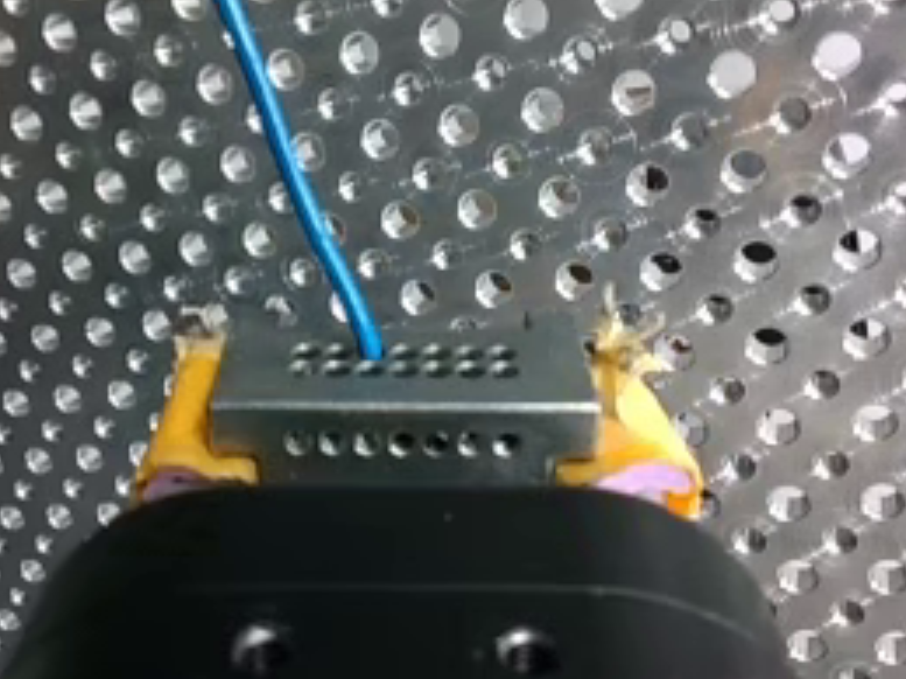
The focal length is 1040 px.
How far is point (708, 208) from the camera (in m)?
0.229
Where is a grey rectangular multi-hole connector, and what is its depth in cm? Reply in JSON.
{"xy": [470, 411], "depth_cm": 11.4}
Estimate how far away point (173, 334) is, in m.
0.294
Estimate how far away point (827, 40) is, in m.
0.208
